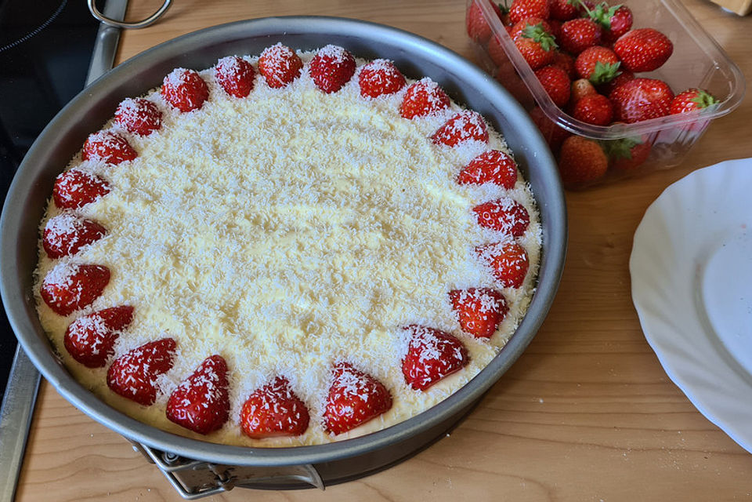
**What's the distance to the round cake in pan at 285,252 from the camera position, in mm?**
439

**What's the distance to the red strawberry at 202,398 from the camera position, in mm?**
383

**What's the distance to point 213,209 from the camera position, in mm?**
456

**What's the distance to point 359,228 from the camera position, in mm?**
446

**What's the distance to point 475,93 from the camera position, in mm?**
503

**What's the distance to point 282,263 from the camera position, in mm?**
436

